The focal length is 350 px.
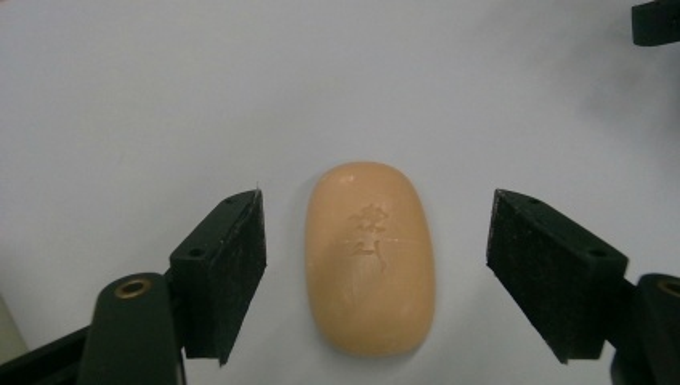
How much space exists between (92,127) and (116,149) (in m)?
0.026

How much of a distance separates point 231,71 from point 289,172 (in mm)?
91

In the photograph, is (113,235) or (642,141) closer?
(113,235)

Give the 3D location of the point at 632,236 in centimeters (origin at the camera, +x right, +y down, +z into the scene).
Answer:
(15.4, 2.3, 18.1)

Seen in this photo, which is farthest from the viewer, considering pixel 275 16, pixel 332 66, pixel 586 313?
pixel 275 16

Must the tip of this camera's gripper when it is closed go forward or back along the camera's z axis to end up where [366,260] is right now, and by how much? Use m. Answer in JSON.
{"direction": "forward", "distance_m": 0.034}

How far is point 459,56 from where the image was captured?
0.805ft

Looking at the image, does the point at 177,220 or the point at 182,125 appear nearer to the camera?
the point at 177,220

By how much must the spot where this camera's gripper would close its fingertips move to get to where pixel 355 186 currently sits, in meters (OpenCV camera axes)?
(-0.002, -0.010, 0.053)

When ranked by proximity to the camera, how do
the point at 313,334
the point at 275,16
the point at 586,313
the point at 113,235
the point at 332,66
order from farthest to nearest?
the point at 275,16
the point at 332,66
the point at 113,235
the point at 313,334
the point at 586,313

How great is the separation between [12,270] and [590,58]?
1.225 feet

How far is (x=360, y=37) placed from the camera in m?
0.253

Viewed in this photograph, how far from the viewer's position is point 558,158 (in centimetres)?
20.5

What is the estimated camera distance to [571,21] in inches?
10.60

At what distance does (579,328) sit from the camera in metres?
0.068

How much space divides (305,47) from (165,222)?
0.496 ft

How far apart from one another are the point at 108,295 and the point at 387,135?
171 mm

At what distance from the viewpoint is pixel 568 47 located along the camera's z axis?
0.254 m

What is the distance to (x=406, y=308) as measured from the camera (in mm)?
142

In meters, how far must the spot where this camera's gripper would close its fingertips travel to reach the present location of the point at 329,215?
0.049

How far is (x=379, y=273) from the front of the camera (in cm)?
14.5

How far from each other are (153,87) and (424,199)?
185mm

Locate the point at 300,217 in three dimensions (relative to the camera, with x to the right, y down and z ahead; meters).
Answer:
(-0.021, 0.013, 0.183)

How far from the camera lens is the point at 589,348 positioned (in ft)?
0.226

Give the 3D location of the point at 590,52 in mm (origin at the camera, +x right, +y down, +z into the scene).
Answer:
(183, -103, 252)

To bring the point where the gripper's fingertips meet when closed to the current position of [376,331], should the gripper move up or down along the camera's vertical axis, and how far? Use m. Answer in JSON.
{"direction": "down", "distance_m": 0.048}

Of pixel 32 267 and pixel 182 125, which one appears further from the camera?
pixel 182 125
